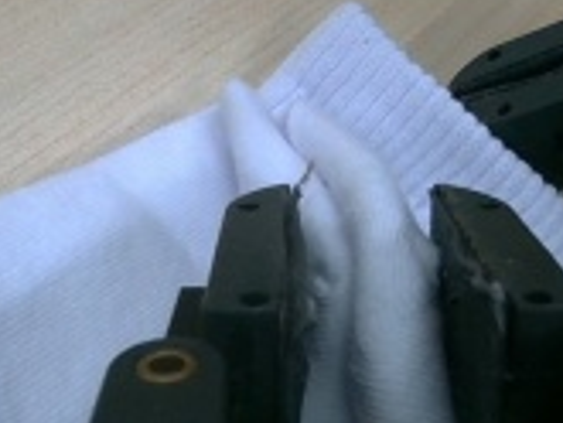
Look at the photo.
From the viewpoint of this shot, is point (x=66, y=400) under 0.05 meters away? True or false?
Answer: False
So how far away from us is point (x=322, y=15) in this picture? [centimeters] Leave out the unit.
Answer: 17
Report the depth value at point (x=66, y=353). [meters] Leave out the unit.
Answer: 0.10
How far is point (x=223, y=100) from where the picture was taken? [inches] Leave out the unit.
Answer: 5
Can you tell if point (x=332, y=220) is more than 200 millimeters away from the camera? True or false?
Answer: False
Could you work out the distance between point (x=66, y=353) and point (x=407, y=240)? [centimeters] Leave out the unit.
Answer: 5
